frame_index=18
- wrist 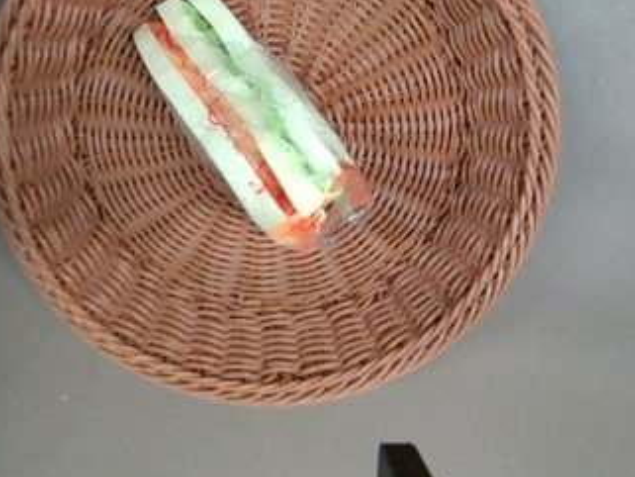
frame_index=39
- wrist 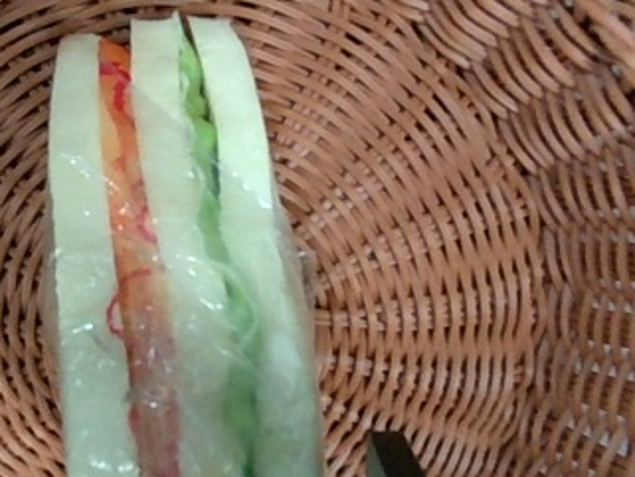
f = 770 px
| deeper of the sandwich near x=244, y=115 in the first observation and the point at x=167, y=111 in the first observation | the point at x=167, y=111 in the first observation |
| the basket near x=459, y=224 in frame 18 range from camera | 17.0 inches |
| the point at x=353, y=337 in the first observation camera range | 17.3 inches |
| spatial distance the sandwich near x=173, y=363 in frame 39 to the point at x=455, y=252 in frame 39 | 4.3 inches |
